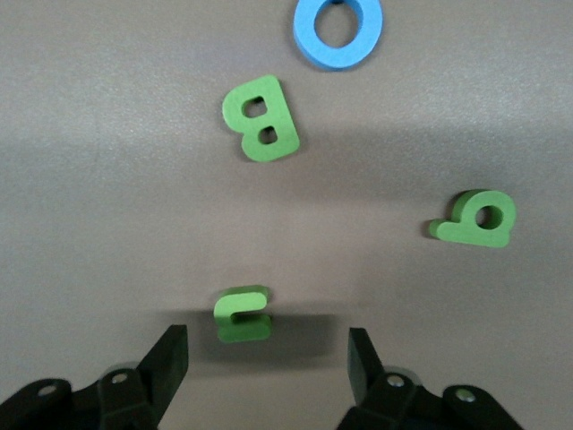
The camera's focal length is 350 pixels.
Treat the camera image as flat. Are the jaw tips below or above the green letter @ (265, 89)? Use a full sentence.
In the camera image, the jaw tips are below the green letter @ (265, 89).
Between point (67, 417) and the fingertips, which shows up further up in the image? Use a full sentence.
The fingertips are further up in the image.
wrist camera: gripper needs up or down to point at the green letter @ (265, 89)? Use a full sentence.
The gripper, to aim squarely at the green letter @ (265, 89), must move in the image up.
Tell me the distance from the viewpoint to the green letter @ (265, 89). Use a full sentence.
In this image, the depth of the green letter @ (265, 89) is roughly 13.4 centimetres.
